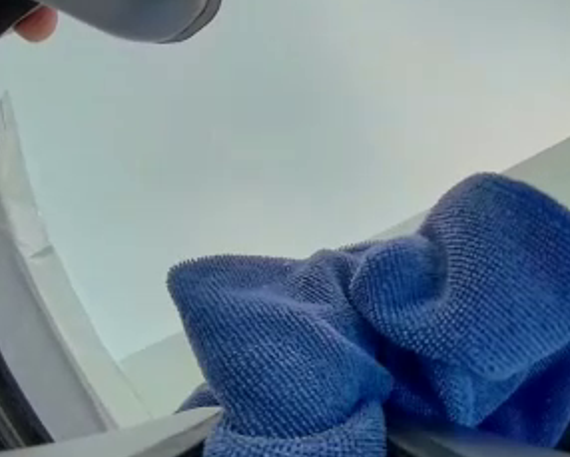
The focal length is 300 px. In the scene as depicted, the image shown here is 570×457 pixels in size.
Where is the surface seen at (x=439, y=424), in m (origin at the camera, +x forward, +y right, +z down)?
(0.070, 0.044, 0.056)

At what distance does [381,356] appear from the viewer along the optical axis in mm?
84

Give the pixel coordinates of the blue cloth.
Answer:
(399, 316)

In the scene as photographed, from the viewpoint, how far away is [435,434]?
6.5 cm

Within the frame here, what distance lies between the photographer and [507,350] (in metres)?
0.062

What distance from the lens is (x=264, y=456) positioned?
61 millimetres

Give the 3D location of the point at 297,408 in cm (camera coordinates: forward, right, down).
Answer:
(6.7, 0.3, 4.4)

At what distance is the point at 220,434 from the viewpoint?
6.8 cm

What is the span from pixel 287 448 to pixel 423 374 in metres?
0.044

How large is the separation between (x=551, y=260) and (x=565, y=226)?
0.033 feet

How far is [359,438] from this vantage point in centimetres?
6.3

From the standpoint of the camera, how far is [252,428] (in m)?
0.066

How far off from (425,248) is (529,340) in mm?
40

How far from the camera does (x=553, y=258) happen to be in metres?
0.063

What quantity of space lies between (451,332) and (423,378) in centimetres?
2.1
